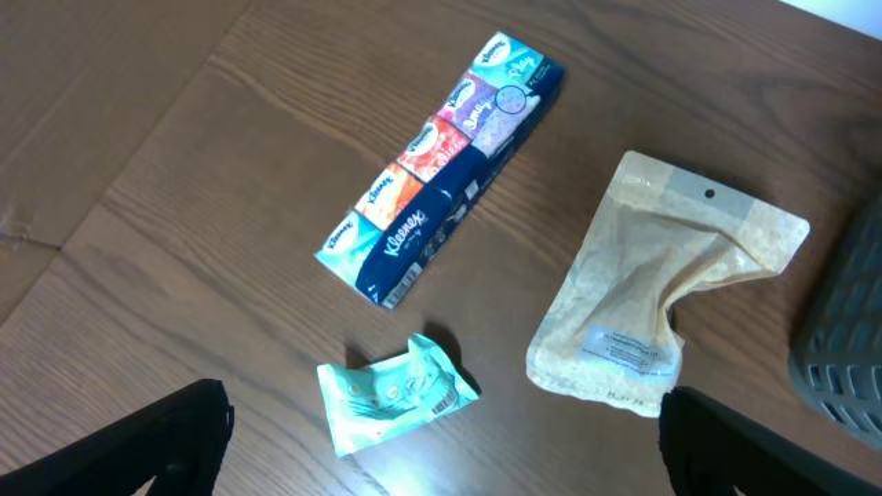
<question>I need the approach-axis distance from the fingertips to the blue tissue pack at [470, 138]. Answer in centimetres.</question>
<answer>31.6 cm from the fingertips.</answer>
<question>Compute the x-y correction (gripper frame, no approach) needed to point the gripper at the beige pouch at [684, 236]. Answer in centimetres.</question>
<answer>It's 19.8 cm right and 8.0 cm down.</answer>
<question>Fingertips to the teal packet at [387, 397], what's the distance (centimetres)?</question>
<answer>About 30.0 cm.</answer>
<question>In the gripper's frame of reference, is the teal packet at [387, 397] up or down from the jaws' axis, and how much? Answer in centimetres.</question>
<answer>Move 20.6 cm down.</answer>
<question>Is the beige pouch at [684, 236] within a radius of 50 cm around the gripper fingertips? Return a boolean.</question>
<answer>True</answer>
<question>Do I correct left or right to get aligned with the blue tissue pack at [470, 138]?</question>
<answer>From what I can see, right.</answer>
